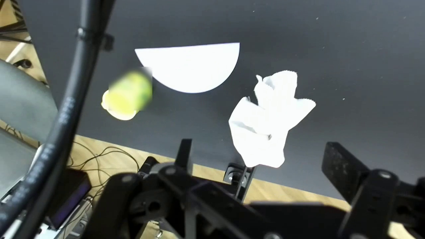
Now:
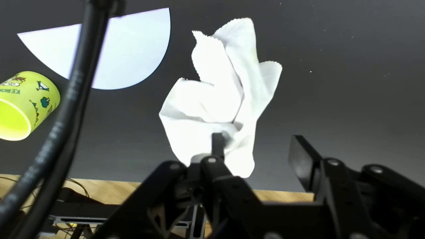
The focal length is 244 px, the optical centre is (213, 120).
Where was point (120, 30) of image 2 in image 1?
[201, 54]
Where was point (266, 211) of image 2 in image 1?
on the gripper
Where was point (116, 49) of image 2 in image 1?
[197, 66]
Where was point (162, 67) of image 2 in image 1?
[227, 81]
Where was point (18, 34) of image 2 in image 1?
[135, 49]
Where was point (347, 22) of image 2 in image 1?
[379, 66]
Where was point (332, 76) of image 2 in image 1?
[362, 105]
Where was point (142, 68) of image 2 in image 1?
[213, 81]
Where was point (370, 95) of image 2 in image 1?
[396, 125]
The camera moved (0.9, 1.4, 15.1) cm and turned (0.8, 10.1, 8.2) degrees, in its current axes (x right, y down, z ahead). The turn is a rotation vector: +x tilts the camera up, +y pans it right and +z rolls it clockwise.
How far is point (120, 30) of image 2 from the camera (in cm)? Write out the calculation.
Match in image 1: (201, 54)
Lens distortion: small
Without the rotation = (201, 54) rotated by (-0.8, -10.1, -8.2) degrees = (148, 61)
Parallax in y = 61 − 30 = 31 px
Pixels from centre = 61 − 120 = -59 px
Depth = (focal length × move down − pixels from centre × move ahead) ÷ parallax = (244 × 1.4 − (-59) × 15.1) ÷ 31 = (341.6 − (-890.9)) ÷ 31 = 1232.5 ÷ 31 = 39.8 cm
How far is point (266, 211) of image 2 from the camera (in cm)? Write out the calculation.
Match in image 1: it moves with the camera, so can't triangulate
Estimated depth ≈ 8.2 cm
